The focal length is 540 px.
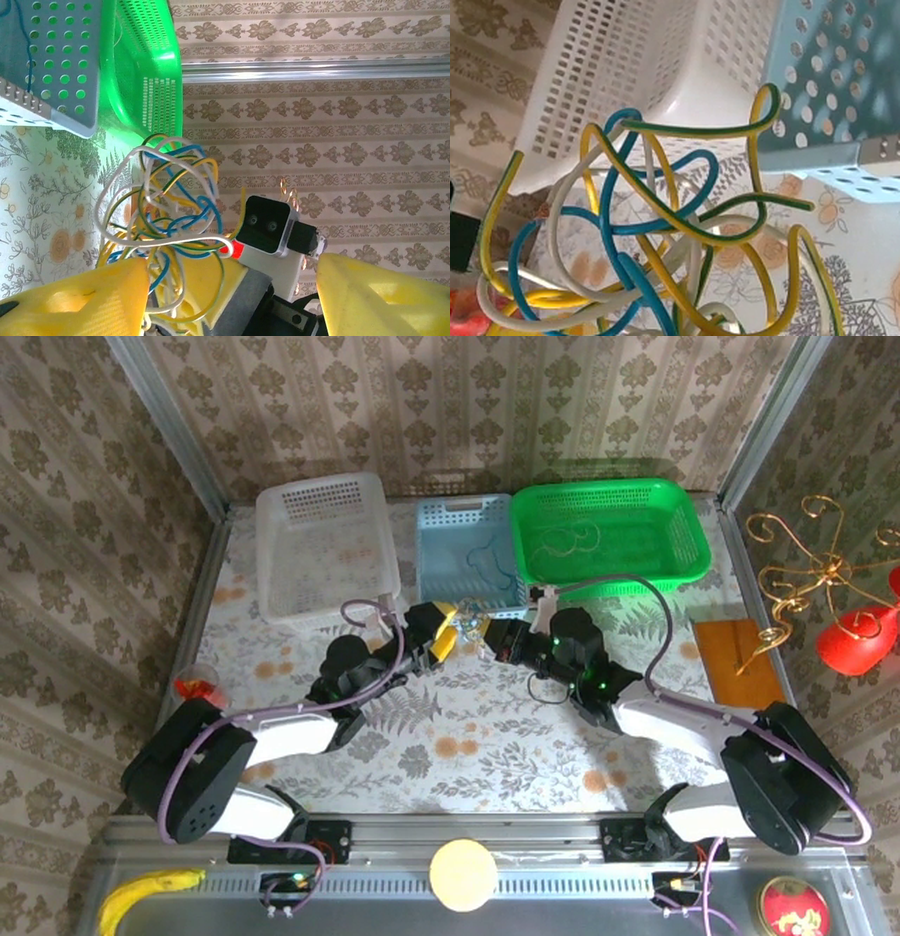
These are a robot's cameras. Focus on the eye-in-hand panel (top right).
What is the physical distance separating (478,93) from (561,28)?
0.721ft

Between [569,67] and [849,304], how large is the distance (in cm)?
35.9

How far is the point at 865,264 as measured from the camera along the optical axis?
0.908 ft

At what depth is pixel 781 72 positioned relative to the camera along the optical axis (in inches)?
10.50

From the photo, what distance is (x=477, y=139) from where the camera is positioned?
695 mm

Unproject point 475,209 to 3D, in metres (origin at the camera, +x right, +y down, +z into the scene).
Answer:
(-0.256, 0.053, 0.692)

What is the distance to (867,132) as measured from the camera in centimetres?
29.7

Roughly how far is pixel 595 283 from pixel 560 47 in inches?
9.07

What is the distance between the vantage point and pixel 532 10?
0.738 meters

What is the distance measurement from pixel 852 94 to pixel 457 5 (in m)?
0.566

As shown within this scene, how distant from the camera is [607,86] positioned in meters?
0.543

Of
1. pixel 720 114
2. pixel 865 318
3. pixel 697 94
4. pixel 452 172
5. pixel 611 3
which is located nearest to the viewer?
pixel 865 318

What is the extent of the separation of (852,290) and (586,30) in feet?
1.259

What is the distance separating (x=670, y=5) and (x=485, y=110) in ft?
0.939

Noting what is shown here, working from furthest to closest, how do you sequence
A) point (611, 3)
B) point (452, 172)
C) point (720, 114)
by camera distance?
point (452, 172), point (611, 3), point (720, 114)

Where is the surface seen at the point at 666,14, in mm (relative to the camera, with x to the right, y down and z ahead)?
(-9, -167, 586)

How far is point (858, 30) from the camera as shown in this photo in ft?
0.998

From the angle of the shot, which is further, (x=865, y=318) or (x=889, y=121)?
(x=889, y=121)

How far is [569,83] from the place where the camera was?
523 millimetres

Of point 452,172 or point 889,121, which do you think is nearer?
point 889,121

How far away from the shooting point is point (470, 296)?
0.537 m

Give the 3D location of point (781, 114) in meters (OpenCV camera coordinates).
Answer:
(0.052, -0.026, 0.263)

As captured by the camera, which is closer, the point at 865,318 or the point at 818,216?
the point at 865,318
